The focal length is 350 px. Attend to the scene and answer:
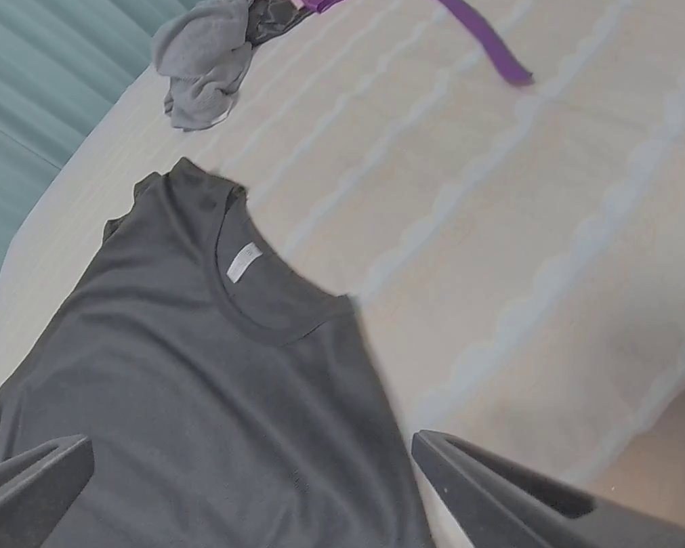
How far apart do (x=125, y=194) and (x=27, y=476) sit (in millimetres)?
548

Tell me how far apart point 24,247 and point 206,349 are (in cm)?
109.4

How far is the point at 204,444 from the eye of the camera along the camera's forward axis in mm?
203

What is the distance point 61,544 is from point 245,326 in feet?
0.95

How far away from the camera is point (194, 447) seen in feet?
0.67

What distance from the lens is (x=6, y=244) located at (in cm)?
136.7

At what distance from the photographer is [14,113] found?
1035 mm

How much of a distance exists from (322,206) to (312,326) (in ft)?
0.31

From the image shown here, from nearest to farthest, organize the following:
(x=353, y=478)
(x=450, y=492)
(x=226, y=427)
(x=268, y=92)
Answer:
(x=450, y=492) → (x=353, y=478) → (x=226, y=427) → (x=268, y=92)

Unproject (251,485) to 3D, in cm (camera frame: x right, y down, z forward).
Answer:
(-4.6, 12.2, 17.9)

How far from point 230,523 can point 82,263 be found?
1.568 feet

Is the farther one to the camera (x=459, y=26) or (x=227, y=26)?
(x=227, y=26)

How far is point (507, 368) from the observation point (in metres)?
0.16

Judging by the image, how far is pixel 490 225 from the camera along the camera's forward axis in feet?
0.63

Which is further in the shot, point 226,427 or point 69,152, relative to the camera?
point 69,152

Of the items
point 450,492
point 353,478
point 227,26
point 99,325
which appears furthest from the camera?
point 227,26

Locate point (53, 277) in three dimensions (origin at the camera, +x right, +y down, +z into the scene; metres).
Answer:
(-0.532, 0.009, 0.510)

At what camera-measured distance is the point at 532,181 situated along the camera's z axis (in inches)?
7.53

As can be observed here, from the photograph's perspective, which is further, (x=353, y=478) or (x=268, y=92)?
(x=268, y=92)

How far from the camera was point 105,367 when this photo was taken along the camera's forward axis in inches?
11.54

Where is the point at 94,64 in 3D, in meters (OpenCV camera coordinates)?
(-1.037, -0.948, 1.136)

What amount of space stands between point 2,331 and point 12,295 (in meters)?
0.12

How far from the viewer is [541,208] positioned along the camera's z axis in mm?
182
